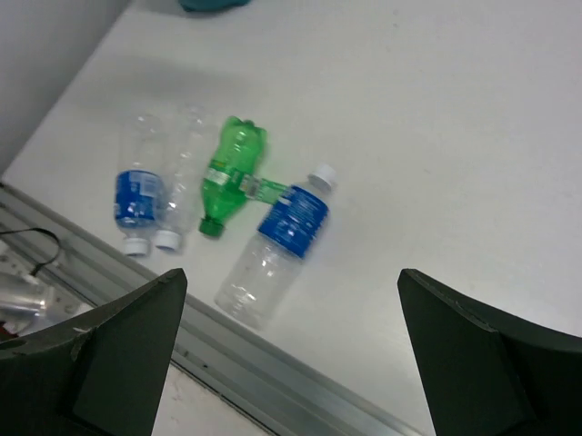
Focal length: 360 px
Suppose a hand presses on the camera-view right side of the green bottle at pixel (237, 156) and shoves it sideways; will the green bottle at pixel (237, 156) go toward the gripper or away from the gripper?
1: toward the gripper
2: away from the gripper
2

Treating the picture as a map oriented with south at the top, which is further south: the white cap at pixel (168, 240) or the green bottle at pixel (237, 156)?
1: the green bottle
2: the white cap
1

